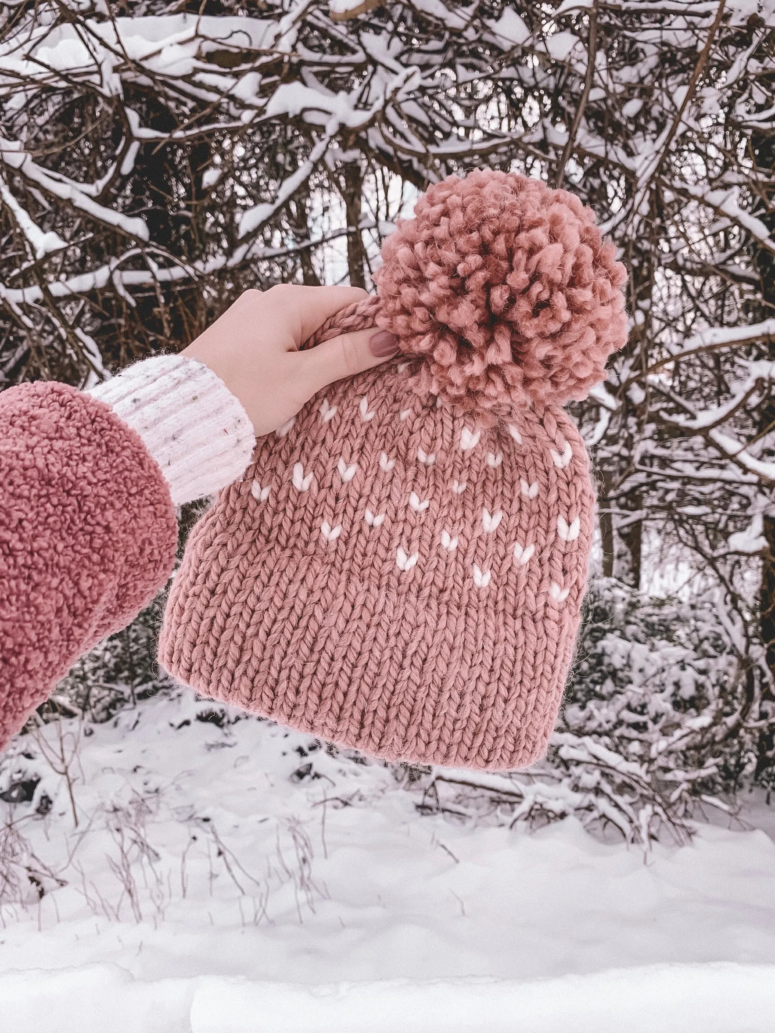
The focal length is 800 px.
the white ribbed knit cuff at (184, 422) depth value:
17 in
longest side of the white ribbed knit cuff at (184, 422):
3 in
